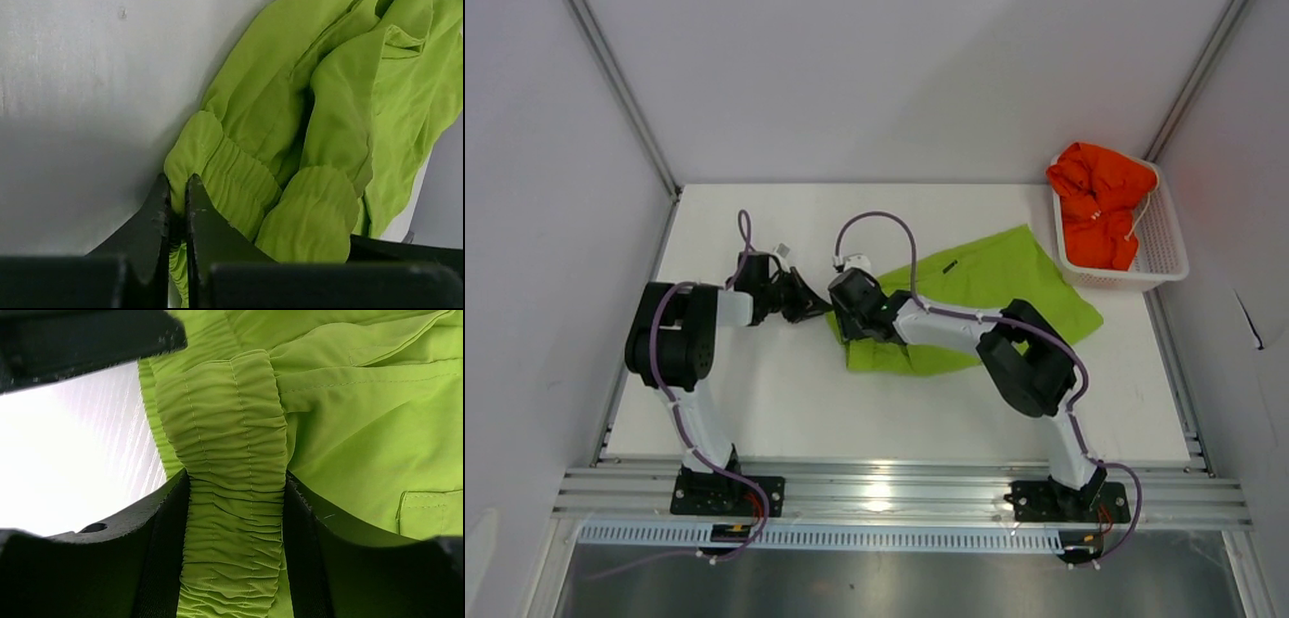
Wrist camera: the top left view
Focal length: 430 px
The estimated depth of the green shorts at pixel 344,78 from the camera is 18.8 centimeters.
The side-to-side move that centers the gripper on the green shorts at pixel 344,78 is 7.7 centimeters right.
